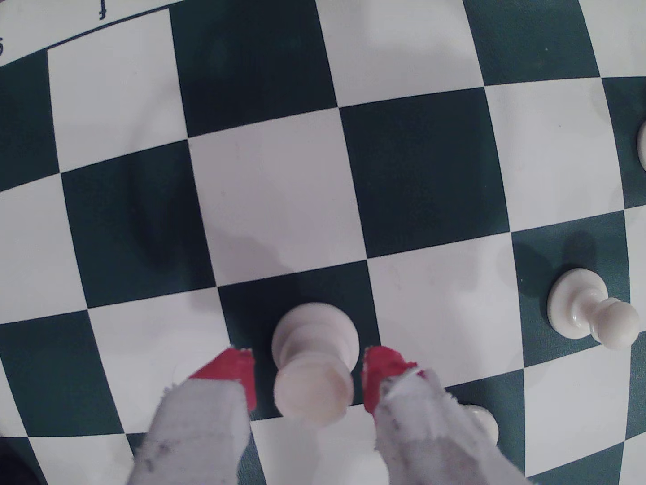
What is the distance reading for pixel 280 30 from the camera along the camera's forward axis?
0.420ft

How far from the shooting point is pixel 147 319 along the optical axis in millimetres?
136

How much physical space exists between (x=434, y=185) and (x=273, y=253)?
0.04 metres

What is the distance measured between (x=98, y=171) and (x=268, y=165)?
44 mm

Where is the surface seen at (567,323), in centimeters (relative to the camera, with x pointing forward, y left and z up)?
(13.1, -6.4, -2.1)

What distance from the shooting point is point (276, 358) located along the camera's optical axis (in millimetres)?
129

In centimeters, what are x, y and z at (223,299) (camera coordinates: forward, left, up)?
(13.6, 2.5, -1.4)

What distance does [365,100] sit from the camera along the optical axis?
130mm

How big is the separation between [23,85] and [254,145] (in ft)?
0.23

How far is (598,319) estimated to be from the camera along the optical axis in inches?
4.46

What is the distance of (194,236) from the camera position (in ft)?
0.44

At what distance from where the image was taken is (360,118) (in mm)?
131

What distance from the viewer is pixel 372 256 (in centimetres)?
13.4

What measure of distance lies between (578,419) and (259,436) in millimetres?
93

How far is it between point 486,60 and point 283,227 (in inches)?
2.64

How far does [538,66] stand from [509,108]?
15mm

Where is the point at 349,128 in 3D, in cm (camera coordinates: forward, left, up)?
(13.1, -0.6, 2.7)

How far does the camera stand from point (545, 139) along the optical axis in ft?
0.43
